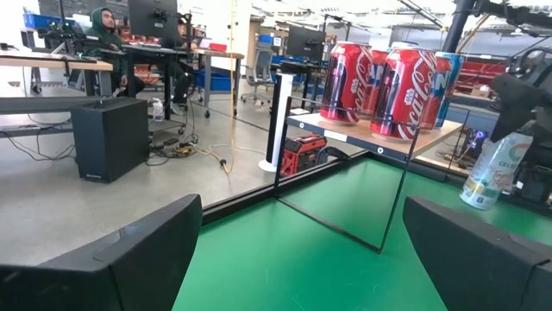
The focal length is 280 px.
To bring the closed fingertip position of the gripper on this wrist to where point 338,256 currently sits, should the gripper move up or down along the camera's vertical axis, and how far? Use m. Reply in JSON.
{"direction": "down", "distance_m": 0.107}

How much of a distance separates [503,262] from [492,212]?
0.605 m

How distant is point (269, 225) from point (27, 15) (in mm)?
3568

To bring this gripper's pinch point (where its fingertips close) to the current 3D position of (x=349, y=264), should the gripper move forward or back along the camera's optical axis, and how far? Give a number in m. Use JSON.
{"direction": "forward", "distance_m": 0.237}

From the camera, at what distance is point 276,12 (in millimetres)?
4125

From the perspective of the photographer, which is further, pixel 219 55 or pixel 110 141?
pixel 219 55

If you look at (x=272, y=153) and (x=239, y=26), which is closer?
(x=272, y=153)

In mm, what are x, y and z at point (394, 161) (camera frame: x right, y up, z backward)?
(290, -9, -695)

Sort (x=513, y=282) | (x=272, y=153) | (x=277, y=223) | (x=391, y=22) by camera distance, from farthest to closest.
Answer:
(x=391, y=22), (x=272, y=153), (x=277, y=223), (x=513, y=282)

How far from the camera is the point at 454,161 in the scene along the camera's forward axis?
70.7 centimetres

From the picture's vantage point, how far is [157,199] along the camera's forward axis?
6.135 feet

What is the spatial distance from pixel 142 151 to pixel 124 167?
0.264m

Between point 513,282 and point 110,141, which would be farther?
point 110,141

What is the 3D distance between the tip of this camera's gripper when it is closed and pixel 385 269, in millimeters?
294

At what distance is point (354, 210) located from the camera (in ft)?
1.548

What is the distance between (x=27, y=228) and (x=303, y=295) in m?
1.787

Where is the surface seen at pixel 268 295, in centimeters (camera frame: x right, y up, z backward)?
(-1.0, -14.2, -28.8)

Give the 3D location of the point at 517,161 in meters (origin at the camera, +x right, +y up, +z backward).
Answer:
(0.444, -0.006, -0.514)

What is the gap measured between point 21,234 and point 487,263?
1.939 meters

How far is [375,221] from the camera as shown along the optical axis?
0.447 m

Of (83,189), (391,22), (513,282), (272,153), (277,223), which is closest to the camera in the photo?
(513,282)

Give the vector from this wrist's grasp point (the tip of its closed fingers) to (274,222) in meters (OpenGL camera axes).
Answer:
(-0.016, -0.075, -0.303)

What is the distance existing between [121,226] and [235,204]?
1.442m

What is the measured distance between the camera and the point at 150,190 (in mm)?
1976

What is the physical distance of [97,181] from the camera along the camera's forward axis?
197.3cm

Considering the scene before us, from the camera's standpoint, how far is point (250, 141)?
128.25 inches

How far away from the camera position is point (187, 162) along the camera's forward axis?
2485mm
